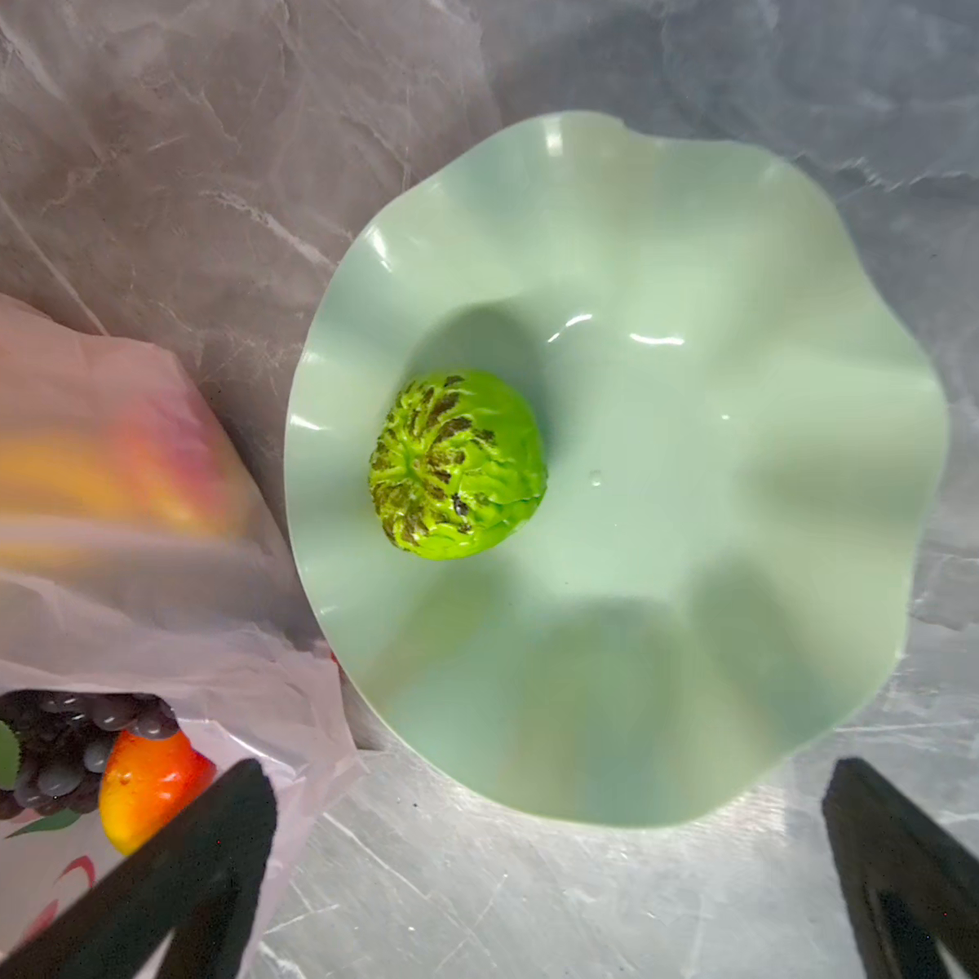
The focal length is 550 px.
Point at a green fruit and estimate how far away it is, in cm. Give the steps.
Pixel: (458, 474)
Endpoints: (369, 480), (541, 448)
Span in pixels = sqrt((541 - 369)^2 + (480 - 448)^2) = 175 px
Real span: about 6.5 cm
Distance from the camera = focal length * real span / span in pixels = 550 * 6.5 / 175 = 20.4 cm
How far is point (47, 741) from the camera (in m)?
0.297
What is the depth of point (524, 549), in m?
0.255
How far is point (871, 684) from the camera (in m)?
0.172
